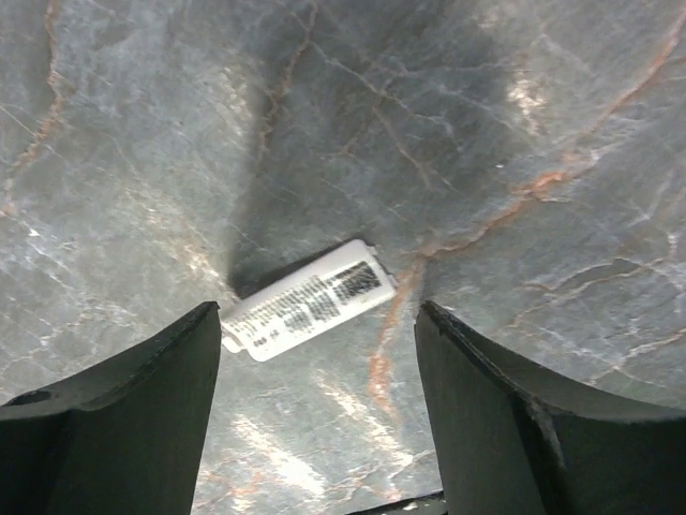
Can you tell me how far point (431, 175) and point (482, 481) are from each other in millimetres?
75

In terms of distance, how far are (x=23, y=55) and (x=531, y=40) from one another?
12.8 cm

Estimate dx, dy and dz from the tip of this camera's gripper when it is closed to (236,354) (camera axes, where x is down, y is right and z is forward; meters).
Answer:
(0.020, -0.032, 0.025)

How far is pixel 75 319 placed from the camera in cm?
17.2

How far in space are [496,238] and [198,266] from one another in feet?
0.308

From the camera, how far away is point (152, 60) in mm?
116

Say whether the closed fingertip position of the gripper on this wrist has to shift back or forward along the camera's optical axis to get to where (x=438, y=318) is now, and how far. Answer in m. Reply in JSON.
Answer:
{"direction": "back", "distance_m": 0.022}

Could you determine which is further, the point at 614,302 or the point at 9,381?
the point at 9,381

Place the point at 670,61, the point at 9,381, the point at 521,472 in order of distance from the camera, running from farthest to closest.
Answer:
the point at 9,381
the point at 670,61
the point at 521,472

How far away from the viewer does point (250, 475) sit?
22.1 centimetres

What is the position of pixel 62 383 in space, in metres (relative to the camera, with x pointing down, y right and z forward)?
(0.023, -0.052, 0.083)

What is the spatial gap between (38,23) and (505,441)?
14.2 centimetres

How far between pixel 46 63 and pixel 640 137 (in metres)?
0.153

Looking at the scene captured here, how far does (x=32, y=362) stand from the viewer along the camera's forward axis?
190 mm

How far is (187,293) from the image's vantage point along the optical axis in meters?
0.159

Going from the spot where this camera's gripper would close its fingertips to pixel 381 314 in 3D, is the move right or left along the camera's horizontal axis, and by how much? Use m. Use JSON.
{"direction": "right", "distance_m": 0.021}

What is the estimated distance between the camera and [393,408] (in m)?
0.182

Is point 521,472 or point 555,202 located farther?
point 555,202

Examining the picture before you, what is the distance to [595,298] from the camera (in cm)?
14.4

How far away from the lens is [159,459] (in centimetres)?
9.0

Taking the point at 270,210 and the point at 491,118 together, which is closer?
the point at 491,118

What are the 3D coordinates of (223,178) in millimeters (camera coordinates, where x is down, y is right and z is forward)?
(-23, -35, 132)

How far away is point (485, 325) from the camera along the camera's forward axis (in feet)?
0.506

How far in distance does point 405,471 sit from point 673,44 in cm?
17.9

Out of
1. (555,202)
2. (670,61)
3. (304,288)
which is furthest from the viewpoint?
(304,288)

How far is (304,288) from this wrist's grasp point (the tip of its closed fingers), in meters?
0.009

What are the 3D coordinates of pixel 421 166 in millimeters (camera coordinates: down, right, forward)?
(-24, 21, 125)
